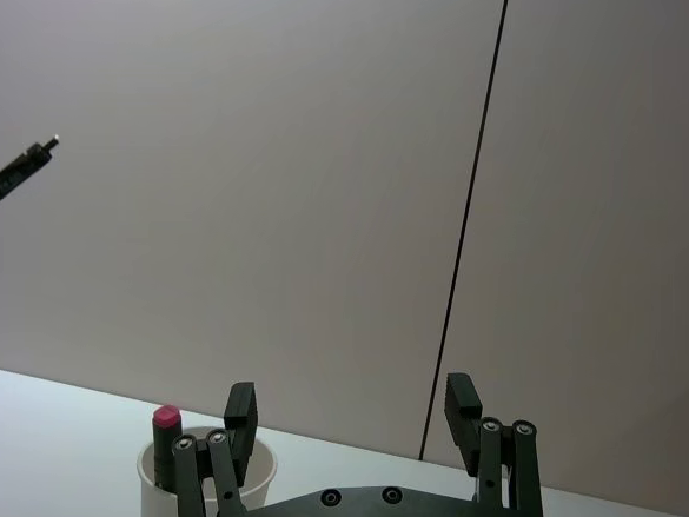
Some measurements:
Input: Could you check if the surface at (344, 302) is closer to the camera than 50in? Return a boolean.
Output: true
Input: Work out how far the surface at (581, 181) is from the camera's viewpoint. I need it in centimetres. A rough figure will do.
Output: 49cm
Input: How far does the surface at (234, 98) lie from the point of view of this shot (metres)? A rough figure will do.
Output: 0.52m
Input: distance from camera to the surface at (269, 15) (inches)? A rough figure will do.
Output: 20in
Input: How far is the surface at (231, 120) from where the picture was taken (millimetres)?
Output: 529mm
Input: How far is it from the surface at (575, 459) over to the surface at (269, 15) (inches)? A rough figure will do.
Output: 24in
